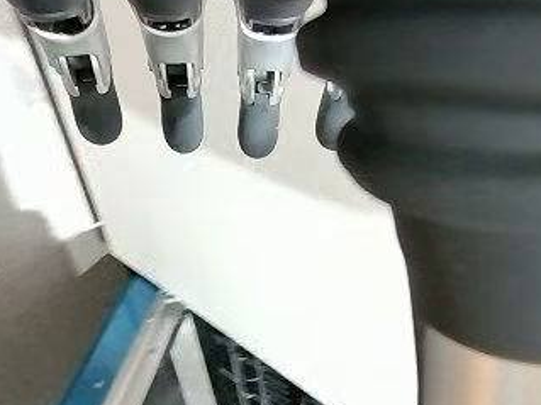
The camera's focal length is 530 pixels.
1. Distance of the spot at (477, 68) relative to the spot at (51, 4) in cm?
8.1 centimeters
2. What's the range from the camera to the spot at (428, 358) in cm?
7.9 centimeters
3. How much is the distance from the spot at (468, 332) to the spot at (428, 358) in cm?
1.0 centimeters
4. What's the range from the camera to the spot at (395, 131) in cm?
6.3 centimeters
5. Less than 50 centimeters between the lens and the spot at (38, 99)? Return a boolean.
False
6. What's the depth to the spot at (51, 4) in cm?
10.2 centimeters
7. How far is the spot at (468, 332) from me, looking through this camera in cm?
7.1 centimeters
8. Which is more close to camera, the spot at (138, 363) or the spot at (477, 68)?
The spot at (477, 68)
